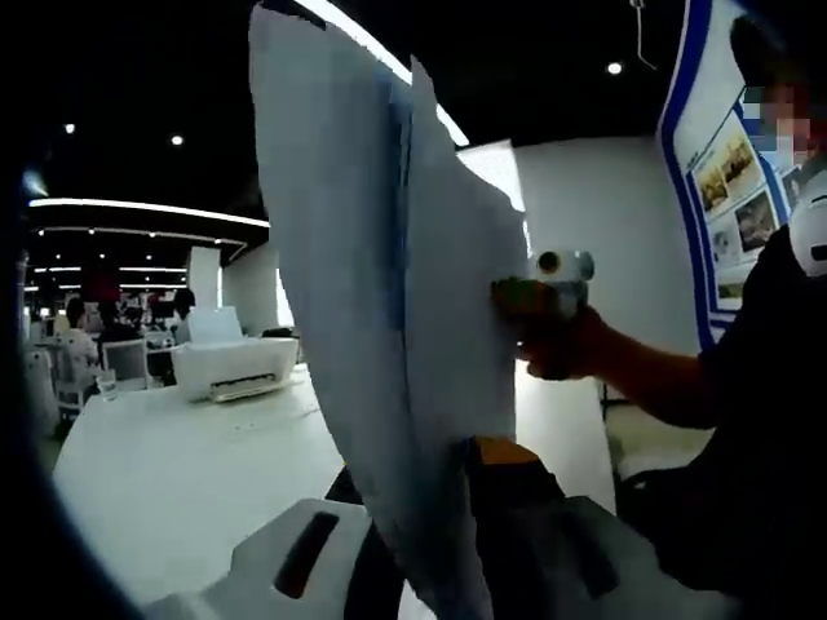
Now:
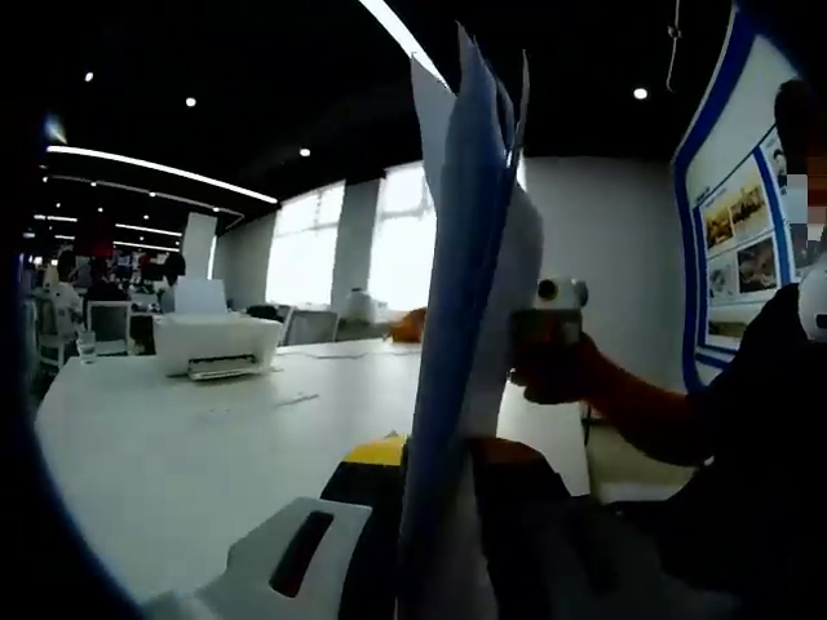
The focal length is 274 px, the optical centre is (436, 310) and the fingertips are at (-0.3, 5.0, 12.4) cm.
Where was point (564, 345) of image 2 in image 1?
[563, 317]
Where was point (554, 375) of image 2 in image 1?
[560, 350]
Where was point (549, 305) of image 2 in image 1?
[550, 277]
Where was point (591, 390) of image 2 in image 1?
[599, 362]
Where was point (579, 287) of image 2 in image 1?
[583, 259]
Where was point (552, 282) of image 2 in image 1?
[554, 254]
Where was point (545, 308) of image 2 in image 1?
[545, 280]
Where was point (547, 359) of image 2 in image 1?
[550, 334]
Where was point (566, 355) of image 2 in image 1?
[569, 329]
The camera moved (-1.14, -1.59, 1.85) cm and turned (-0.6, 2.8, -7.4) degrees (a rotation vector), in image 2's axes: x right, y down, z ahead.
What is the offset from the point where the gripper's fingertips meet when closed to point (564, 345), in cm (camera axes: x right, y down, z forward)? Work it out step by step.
Match in image 1: (563, 317)
Lens distortion: small
Without the rotation = (563, 317) rotated by (0.6, -2.8, 7.4) degrees = (545, 329)
Disparity in x = 545 - 564 = -19 px
Pixels from centre = 545 - 436 = 109 px
Depth = (focal length * move right - pixels from centre * move ahead) / disparity = (274 * (-1.14) - 109 * 1.85) / (-19) = (-312.36 - 201.65) / (-19) = -514.01 / (-19) = 27.1 cm
Right of the camera ≈ 13.7 cm
Down from the camera ≈ 3.8 cm
Offset = (right, down, depth) - fingertips = (13.7, 3.8, 27.1) - (-0.3, 5.0, 12.4) = (14.0, -1.2, 14.7) cm
Between the fingers? no
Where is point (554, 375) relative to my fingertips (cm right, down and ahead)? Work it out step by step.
Match in image 1: (560, 350)
Lens distortion: too large to triangulate
Depth by eye ≈ 27.6 cm
Right of the camera ≈ 13.1 cm
Down from the camera ≈ 7.1 cm
Offset = (right, down, depth) - fingertips = (13.1, 7.1, 27.6) - (-0.3, 5.0, 12.4) = (13.4, 2.1, 15.2) cm
Between the fingers? no
